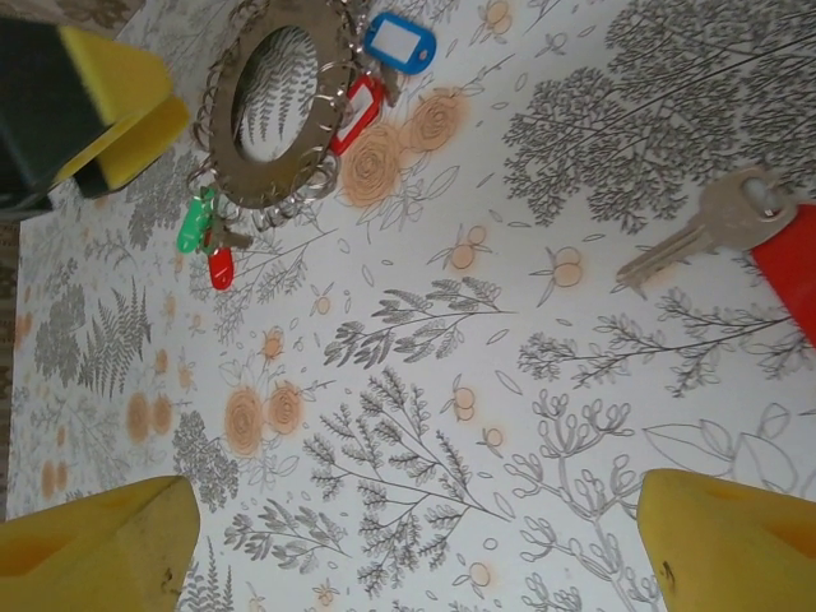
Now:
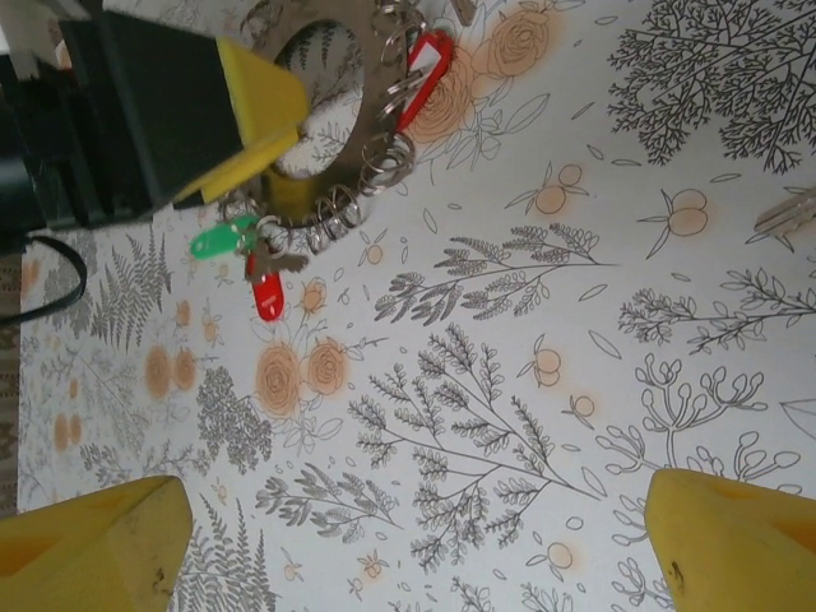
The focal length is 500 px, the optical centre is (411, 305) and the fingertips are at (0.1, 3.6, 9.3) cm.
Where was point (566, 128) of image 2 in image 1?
[472, 195]
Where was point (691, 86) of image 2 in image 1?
[565, 161]
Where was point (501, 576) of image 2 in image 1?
[433, 597]
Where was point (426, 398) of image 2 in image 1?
[367, 434]
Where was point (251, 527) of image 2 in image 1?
[220, 563]
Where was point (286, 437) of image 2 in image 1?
[250, 475]
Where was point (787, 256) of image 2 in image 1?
[641, 304]
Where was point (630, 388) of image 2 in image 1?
[529, 420]
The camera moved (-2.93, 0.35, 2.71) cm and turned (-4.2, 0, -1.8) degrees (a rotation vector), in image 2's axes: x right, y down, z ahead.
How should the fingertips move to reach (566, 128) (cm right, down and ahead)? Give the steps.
Match in image 1: (472, 195)
Lens distortion: small
With the camera's turn undone = (472, 195) rotated by (4.2, 0, 1.8) degrees = (477, 158)
Disparity in x = 477 - 566 = -89 px
Pixels from centre = 477 - 411 = 66 px
Depth = (focal length · move right - pixels from centre · move ahead) / disparity = (500 · (-2.93) - 66 · 2.71) / (-89) = (-1465 - 178.86) / (-89) = -1643.86 / (-89) = 18.5 cm
Right of the camera = (x - centre x) · depth / focal length = (566 - 411) · 18.5 / 500 = 5.7 cm
Down from the camera = (y - centre y) · depth / focal length = (128 - 305) · 18.5 / 500 = -6.5 cm
Offset = (right, down, depth) - fingertips = (5.7, -6.5, 18.5) - (0.1, 3.6, 9.3) = (5.6, -10.1, 9.2) cm
Between the fingers? no
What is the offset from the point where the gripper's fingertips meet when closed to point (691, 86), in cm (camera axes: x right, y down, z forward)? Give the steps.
Match in image 1: (565, 161)
Lens distortion: small
With the camera's turn undone = (565, 161) rotated by (4.2, 0, 1.8) degrees = (574, 125)
Disparity in x = 574 - 691 = -117 px
Pixels from centre = 574 - 411 = 163 px
Depth = (focal length · move right - pixels from centre · move ahead) / disparity = (500 · (-2.93) - 163 · 2.71) / (-117) = (-1465 - 441.73) / (-117) = -1906.73 / (-117) = 16.3 cm
Right of the camera ≈ 9.3 cm
Down from the camera ≈ -7.2 cm
Offset = (right, down, depth) - fingertips = (9.3, -7.2, 16.3) - (0.1, 3.6, 9.3) = (9.2, -10.8, 7.0) cm
Between the fingers? no
